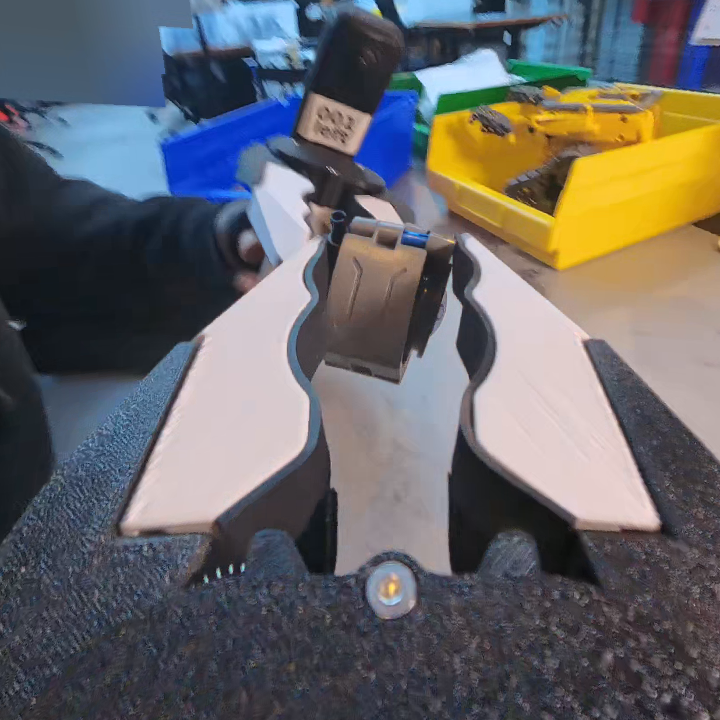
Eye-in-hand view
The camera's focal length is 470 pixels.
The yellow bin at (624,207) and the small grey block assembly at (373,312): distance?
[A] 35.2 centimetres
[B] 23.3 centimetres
[A]
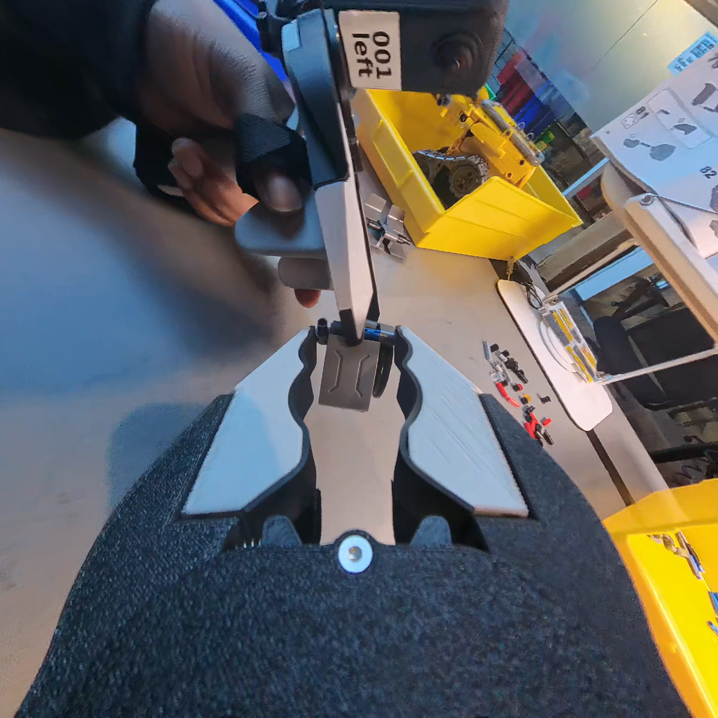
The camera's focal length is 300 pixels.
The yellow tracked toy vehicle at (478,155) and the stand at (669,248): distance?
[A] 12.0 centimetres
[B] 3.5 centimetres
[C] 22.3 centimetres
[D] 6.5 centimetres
[C]
